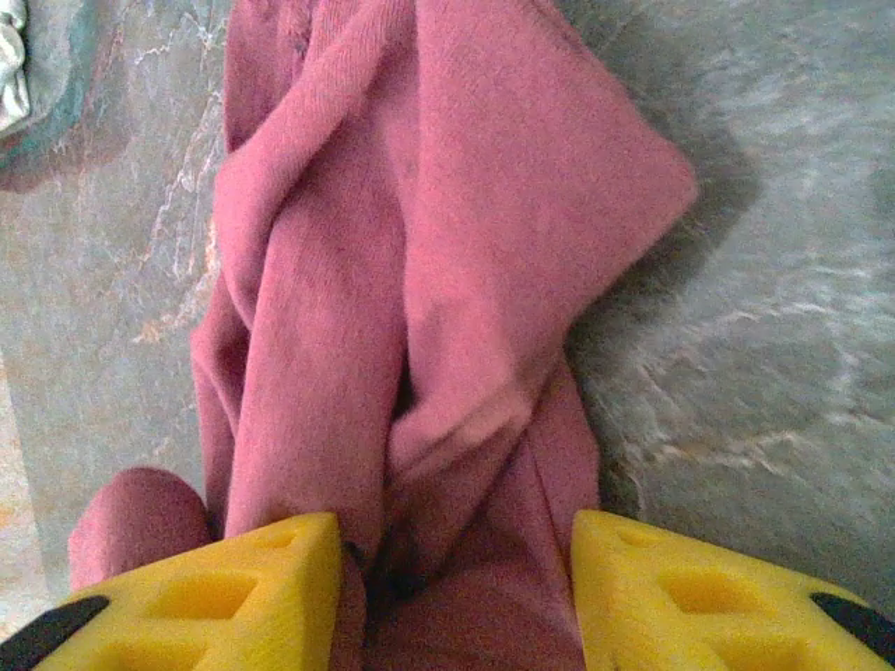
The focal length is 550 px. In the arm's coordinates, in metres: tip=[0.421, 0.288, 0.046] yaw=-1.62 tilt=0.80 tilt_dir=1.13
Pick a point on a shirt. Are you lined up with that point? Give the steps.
Shirt: at (476, 182)
Where the gripper would land, going straight down: (480, 522)
Gap right in the picture ~ 0.005 m
Gap up in the picture ~ 0.058 m
Picture right, in the arm's axes = (cos(yaw), sin(yaw)) = (cos(-1.62), sin(-1.62)) = (-0.049, -0.999)
Picture up, in the arm's axes = (-sin(yaw), cos(yaw)) = (0.999, -0.049)
Move = gap right * picture right + gap up * picture up = 0.005 * (-0.049, -0.999) + 0.058 * (0.999, -0.049) = (0.058, -0.008) m
Target = tip + move = (0.421, 0.288) + (0.058, -0.008) = (0.479, 0.280) m
Distance to move = sqrt(0.058**2 + (-0.008)**2) = 0.059 m
Lined up (within 0.02 m)? 0.059 >= 0.02, so no
